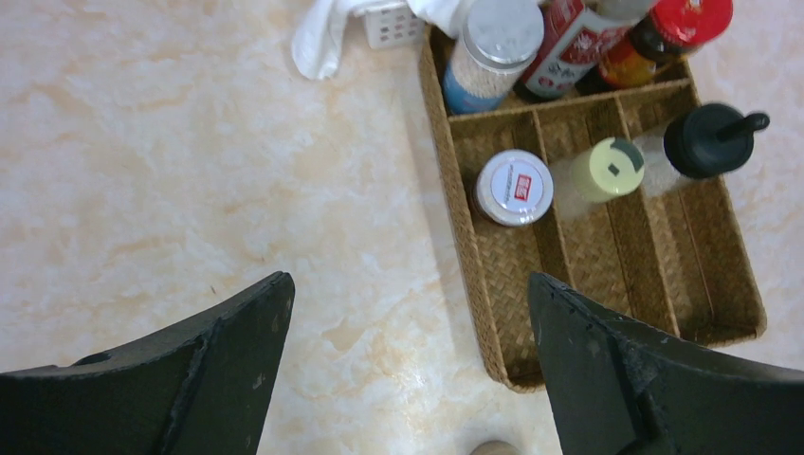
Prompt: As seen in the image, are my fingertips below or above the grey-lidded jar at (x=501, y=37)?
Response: The fingertips appear below the grey-lidded jar at (x=501, y=37) in the image.

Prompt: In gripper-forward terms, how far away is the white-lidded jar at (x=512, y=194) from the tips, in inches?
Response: Approx. 6.0in.

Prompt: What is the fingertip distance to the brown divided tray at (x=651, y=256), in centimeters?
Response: 32.5cm.

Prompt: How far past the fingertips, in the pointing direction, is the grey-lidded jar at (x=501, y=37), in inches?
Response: 8.1in in the pointing direction.

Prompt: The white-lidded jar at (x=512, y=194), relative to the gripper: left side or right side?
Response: Should be right.

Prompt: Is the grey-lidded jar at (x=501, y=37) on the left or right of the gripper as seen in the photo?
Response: The grey-lidded jar at (x=501, y=37)? right.

